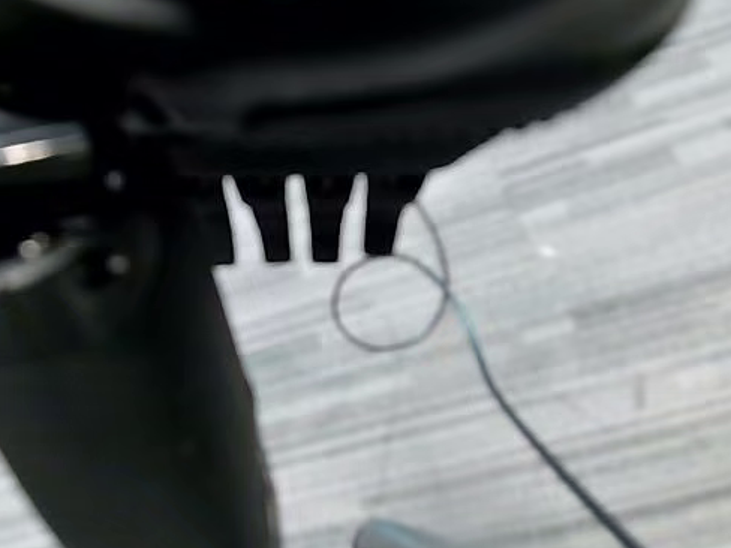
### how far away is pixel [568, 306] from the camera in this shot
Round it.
Depth: 67 centimetres.

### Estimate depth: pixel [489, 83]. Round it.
Maybe 5 centimetres.

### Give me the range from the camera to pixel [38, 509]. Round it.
Roughly 6 centimetres from the viewpoint.

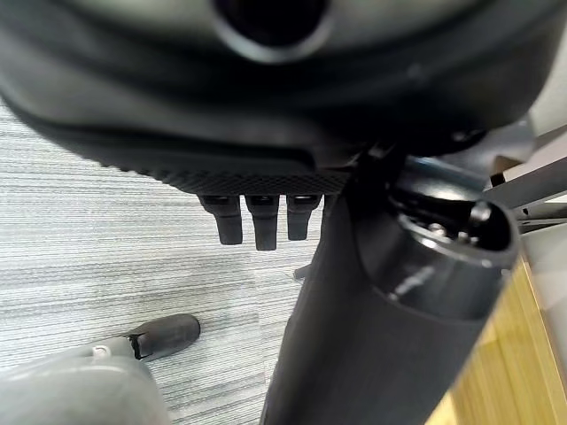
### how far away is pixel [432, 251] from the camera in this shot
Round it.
Depth: 5 centimetres.

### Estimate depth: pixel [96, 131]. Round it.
Maybe 5 centimetres.

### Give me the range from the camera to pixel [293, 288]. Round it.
Roughly 61 centimetres from the viewpoint.

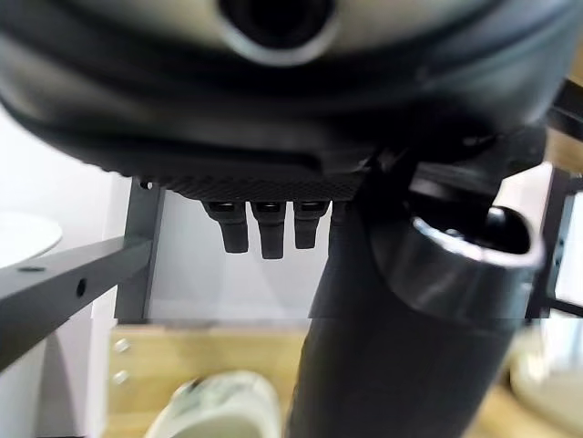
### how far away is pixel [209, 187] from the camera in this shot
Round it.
Depth: 8 centimetres.

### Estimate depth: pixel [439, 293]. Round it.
Maybe 5 centimetres.

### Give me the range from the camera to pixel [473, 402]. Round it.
Roughly 6 centimetres from the viewpoint.

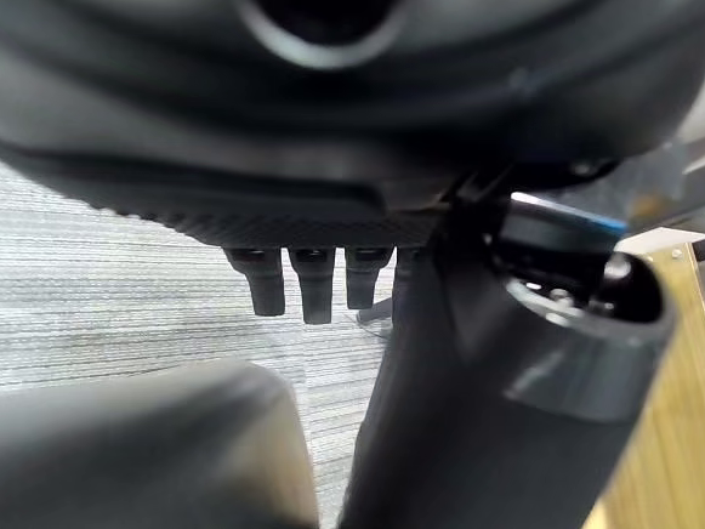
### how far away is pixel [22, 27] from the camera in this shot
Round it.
Depth: 4 centimetres.

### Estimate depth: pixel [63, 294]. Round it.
Maybe 43 centimetres.

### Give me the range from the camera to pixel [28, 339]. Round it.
Roughly 41 centimetres from the viewpoint.

